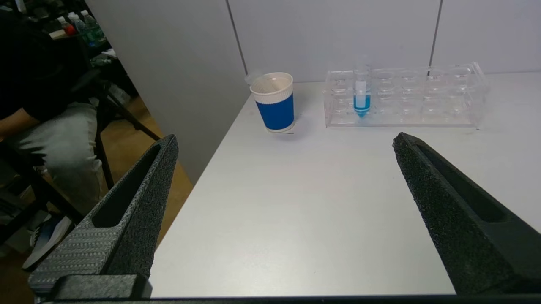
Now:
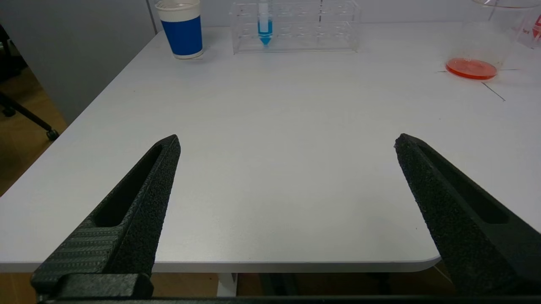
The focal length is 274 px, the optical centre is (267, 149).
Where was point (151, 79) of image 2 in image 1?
[244, 160]
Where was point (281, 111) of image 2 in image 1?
[376, 231]
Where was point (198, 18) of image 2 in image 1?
[290, 96]
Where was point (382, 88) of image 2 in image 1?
[516, 205]
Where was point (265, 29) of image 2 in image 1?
[362, 105]
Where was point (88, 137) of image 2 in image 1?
[186, 234]
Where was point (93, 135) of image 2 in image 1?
[191, 232]
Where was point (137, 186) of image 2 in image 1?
on the gripper
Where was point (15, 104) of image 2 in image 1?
[142, 122]
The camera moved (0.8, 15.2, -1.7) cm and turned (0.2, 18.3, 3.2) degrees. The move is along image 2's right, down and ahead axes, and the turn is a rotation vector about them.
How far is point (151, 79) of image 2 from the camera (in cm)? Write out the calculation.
In image 1: (244, 160)
Lens distortion: small
Without the rotation = (244, 160) rotated by (-0.2, -18.3, -3.2) degrees = (151, 166)
Parallax in y = 166 - 79 = 87 px
Pixels from centre = 166 - 149 = 17 px
Depth = (focal length × move down - pixels from centre × move ahead) / parallax = (274 × 15.2 - 17 × (-1.7)) / 87 = (4164.8 - (-28.9)) / 87 = 4193.7 / 87 = 48.2 cm
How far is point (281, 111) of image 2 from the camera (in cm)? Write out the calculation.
In image 1: (376, 231)
Lens distortion: small
Without the rotation = (376, 231) rotated by (-0.2, -18.3, -3.2) degrees = (287, 223)
Parallax in y = 223 - 111 = 112 px
Pixels from centre = 223 - 149 = 74 px
Depth = (focal length × move down - pixels from centre × move ahead) / parallax = (274 × 15.2 - 74 × (-1.7)) / 112 = (4164.8 - (-125.8)) / 112 = 4290.6 / 112 = 38.3 cm
